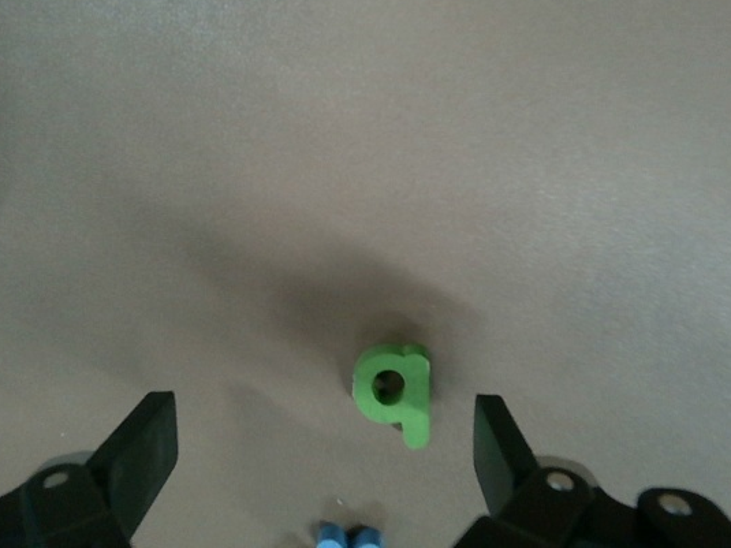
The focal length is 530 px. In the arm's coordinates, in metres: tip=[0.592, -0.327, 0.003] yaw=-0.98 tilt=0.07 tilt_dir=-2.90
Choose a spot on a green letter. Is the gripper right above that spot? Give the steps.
Green letter: at (395, 392)
Where the gripper would land: (327, 409)
Error right in the image ~ 0.022 m
Error up in the image ~ 0.008 m
Image right, in the arm's axes = (cos(yaw), sin(yaw)) = (cos(-0.98), sin(-0.98)) = (0.557, -0.830)
Image up, in the arm's axes = (-sin(yaw), cos(yaw)) = (0.830, 0.557)
Move = error right * image right + error up * image up = 0.022 * (0.557, -0.830) + 0.008 * (0.830, 0.557) = (0.019, -0.014) m
Goal = tip + move = (0.592, -0.327) + (0.019, -0.014) = (0.611, -0.341) m
Length of the move = sqrt(0.019**2 + (-0.014)**2) = 0.024 m
Lined up (within 0.02 m)? 0.024 >= 0.02, so no
